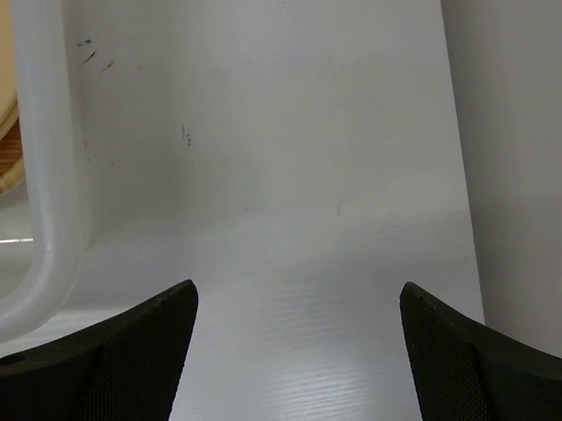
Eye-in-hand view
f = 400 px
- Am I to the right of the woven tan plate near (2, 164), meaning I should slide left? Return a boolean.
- True
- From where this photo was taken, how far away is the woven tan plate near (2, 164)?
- About 25.3 centimeters.
